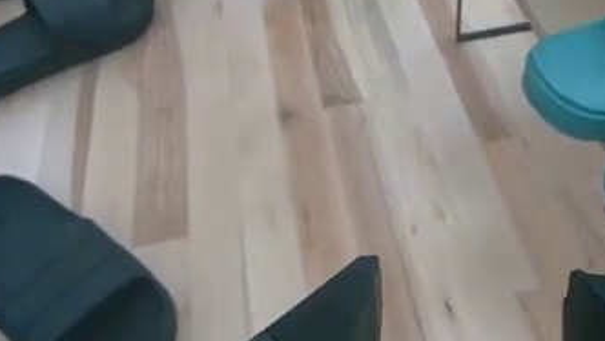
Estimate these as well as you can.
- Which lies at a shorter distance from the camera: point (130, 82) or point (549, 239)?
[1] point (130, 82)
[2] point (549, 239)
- 2
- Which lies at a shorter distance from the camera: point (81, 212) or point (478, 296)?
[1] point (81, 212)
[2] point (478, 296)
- 2
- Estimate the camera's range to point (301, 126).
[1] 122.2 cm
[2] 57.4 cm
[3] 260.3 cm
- 2
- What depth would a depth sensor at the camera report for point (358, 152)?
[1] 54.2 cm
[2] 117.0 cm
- 1
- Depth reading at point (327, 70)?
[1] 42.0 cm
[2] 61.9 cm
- 2
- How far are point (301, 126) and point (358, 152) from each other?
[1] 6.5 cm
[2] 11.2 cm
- 1
